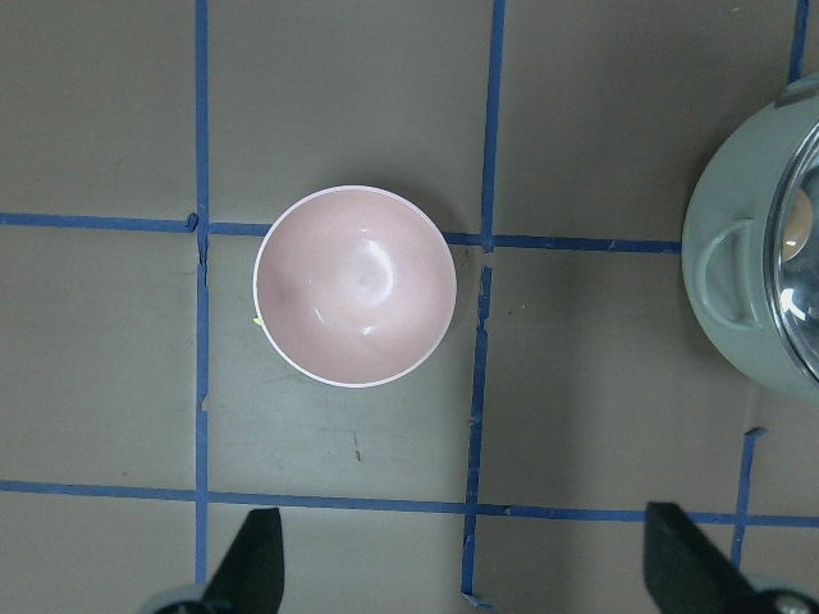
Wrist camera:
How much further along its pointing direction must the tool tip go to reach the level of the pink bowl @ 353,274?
34.2 cm

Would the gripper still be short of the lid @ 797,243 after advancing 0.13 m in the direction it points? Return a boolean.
True

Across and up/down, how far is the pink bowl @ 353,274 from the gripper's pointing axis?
Left: 6.2 cm; up: 5.1 cm

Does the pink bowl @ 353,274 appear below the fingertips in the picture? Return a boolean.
False

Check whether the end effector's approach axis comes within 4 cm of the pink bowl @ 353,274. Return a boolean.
False

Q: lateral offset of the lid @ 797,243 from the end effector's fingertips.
Right: 27.2 cm

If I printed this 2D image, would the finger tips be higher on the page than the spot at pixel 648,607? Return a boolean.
True

